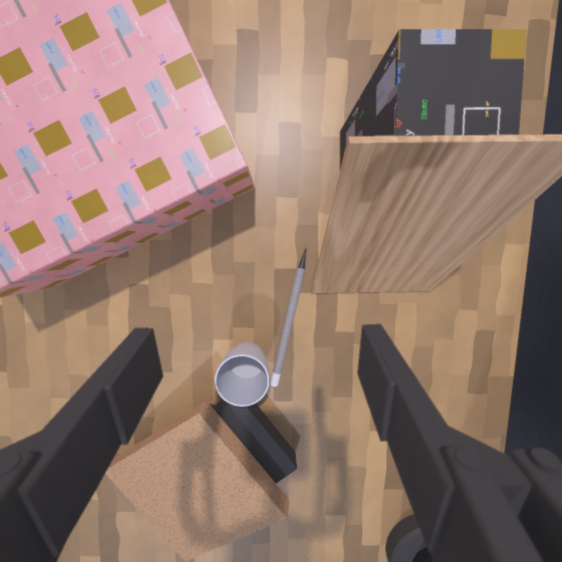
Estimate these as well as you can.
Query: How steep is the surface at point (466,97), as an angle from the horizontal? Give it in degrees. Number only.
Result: 0
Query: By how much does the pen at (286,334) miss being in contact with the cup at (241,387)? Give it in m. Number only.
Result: 0.010
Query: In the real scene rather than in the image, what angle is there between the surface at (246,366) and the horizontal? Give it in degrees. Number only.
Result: 0
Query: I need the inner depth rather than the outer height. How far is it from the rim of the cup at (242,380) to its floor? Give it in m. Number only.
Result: 0.046
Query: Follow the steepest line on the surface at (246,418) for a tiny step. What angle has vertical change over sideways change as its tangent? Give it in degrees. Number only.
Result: 0
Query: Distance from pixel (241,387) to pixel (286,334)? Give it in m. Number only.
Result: 0.069
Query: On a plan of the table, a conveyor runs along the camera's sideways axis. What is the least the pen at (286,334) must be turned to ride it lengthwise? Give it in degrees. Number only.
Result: 77
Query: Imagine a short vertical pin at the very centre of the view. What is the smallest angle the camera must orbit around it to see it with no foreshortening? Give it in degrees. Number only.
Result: 83
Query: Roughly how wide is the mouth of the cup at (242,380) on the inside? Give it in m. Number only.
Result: 0.046
